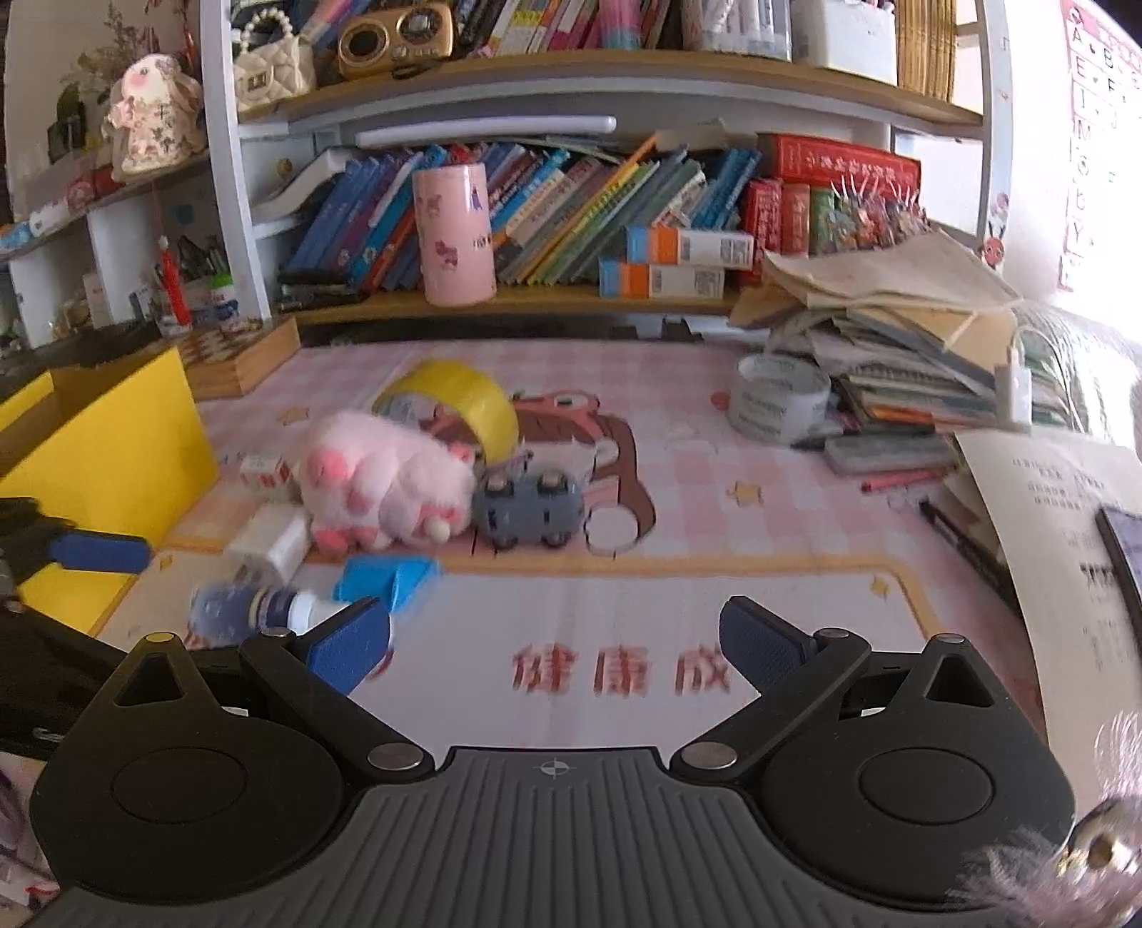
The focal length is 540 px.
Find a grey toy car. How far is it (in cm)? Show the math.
Pixel: (529, 507)
Endpoints: (473, 510), (584, 506)
Span in the image = sqrt((584 - 473)^2 + (510 - 506)^2) = 111 px
Real span: about 6.1 cm
Distance from the camera = focal length * real span / span in the image = 540 * 6.1 / 111 = 29.7 cm
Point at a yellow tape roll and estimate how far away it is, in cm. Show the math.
Pixel: (454, 385)
Endpoints: (398, 379), (518, 432)
Span in the image = sqrt((518 - 398)^2 + (432 - 379)^2) = 131 px
Real span: about 8.3 cm
Distance from the camera = focal length * real span / span in the image = 540 * 8.3 / 131 = 34.2 cm
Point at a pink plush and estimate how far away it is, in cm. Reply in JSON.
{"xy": [378, 481], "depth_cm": 27.1}
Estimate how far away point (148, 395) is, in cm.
29.5
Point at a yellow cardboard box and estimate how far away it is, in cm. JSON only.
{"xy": [113, 449], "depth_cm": 26.4}
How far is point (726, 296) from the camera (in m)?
0.57
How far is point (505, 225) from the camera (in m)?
0.60
